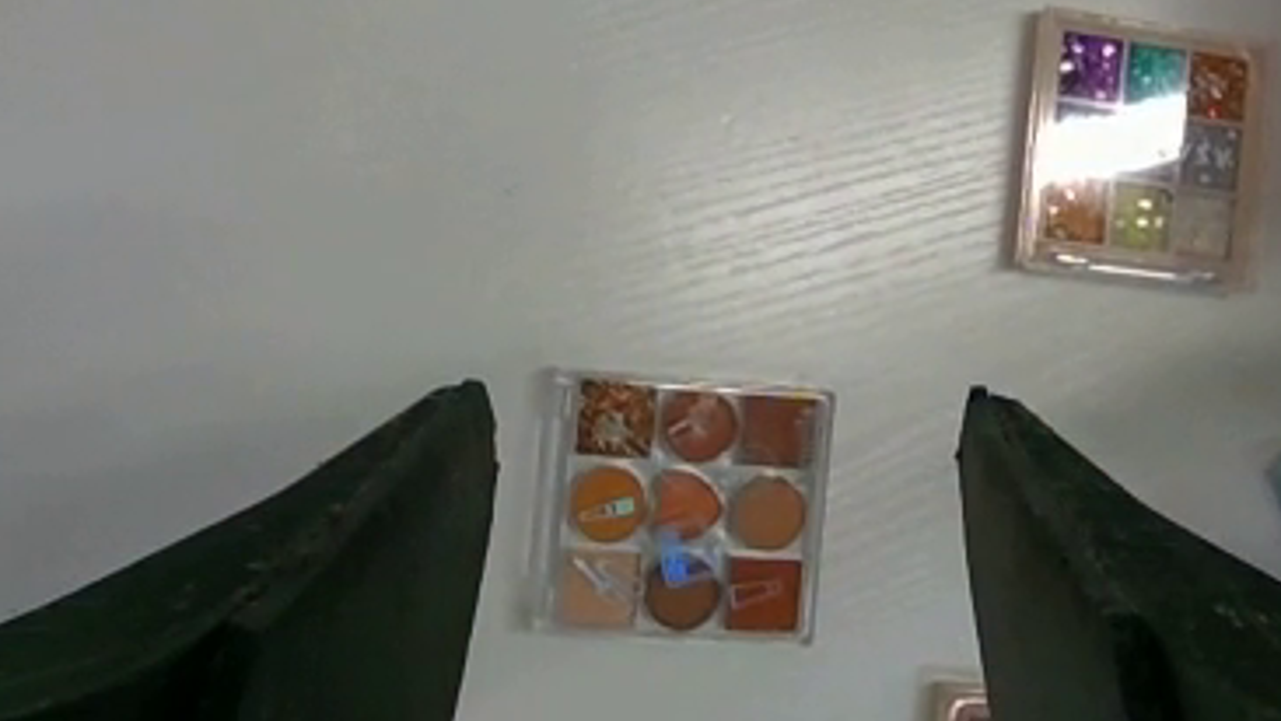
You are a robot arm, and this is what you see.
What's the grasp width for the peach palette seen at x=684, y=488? about 0.072 meters
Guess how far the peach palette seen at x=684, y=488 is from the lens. about 0.346 meters
